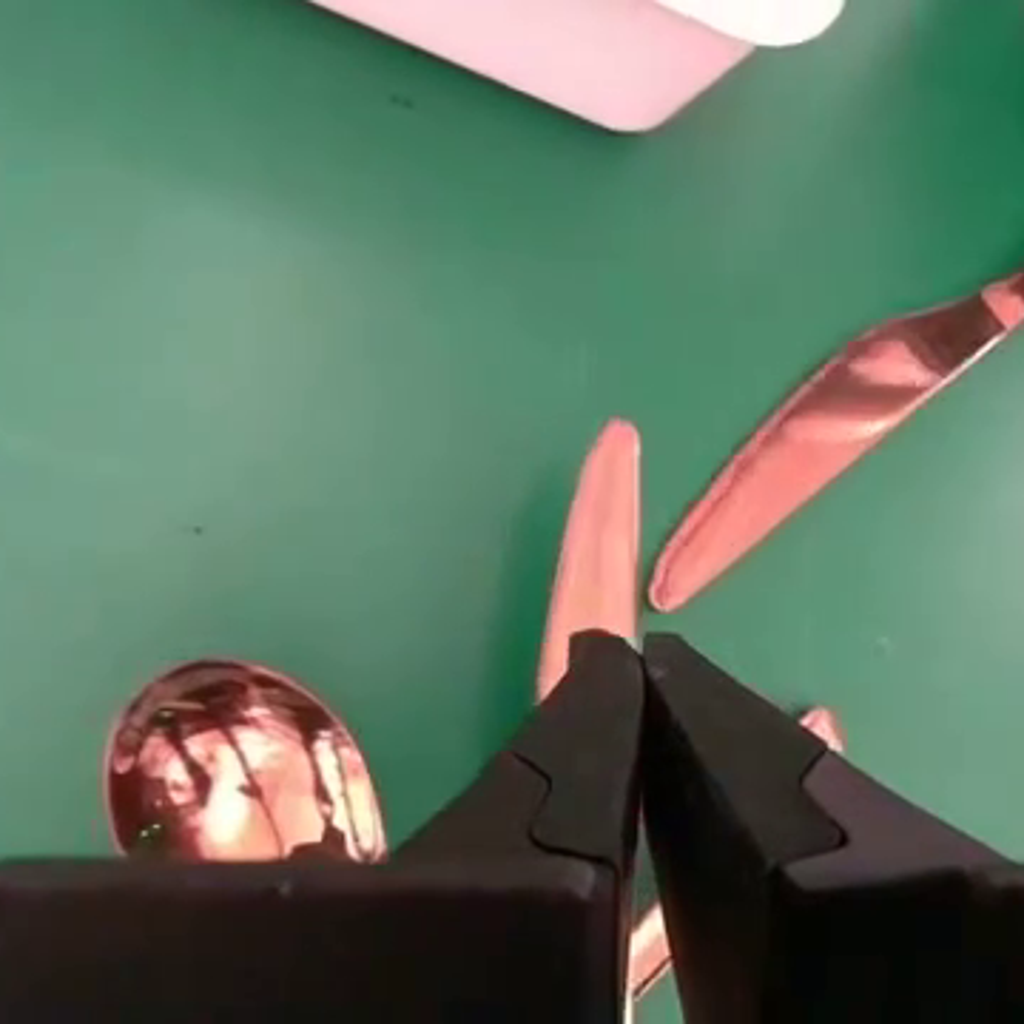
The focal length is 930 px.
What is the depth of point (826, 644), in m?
0.185
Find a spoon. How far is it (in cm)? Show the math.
Pixel: (240, 783)
Edges: (106, 760), (365, 760)
Size in the image = 365 - 106 = 259 px
Physical size ≈ 3.4 cm
Distance from the camera = focal length * physical size / size in the image = 930 * 3.4 / 259 = 12.2 cm
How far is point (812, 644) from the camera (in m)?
0.184
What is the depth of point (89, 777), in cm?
13.5
